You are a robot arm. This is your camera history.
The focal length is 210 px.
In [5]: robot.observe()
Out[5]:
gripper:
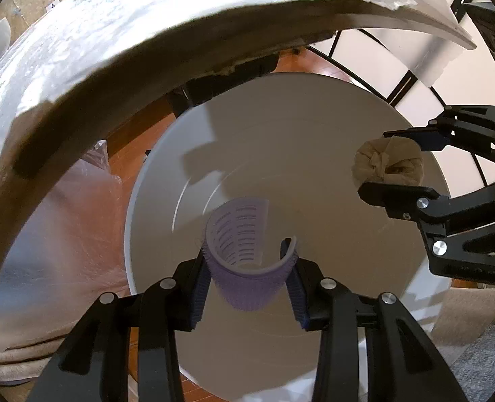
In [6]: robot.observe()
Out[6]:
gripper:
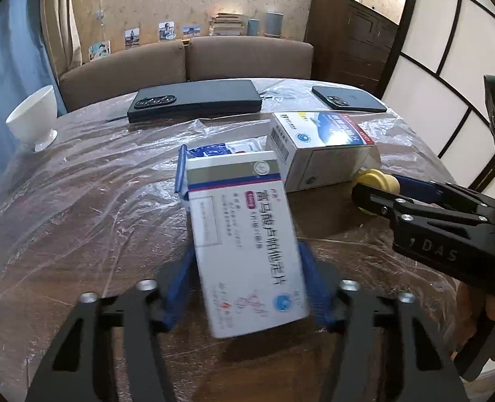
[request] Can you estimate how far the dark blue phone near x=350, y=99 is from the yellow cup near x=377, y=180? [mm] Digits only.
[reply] 213
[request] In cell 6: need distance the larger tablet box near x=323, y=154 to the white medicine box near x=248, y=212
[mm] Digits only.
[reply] 70
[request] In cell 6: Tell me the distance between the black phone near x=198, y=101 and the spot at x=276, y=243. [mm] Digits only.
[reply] 176
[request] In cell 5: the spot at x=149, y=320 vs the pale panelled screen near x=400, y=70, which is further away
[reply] pale panelled screen near x=400, y=70
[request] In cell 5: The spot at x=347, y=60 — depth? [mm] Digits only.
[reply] 1011
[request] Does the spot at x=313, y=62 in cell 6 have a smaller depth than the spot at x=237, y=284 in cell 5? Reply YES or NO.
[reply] NO
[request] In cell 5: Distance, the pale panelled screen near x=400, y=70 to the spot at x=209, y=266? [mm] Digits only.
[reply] 1388
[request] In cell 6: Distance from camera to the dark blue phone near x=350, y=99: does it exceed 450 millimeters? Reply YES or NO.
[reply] NO
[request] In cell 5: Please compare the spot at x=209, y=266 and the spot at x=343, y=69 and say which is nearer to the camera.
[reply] spot at x=209, y=266
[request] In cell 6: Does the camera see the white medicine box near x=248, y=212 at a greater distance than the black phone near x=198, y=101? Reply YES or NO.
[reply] NO
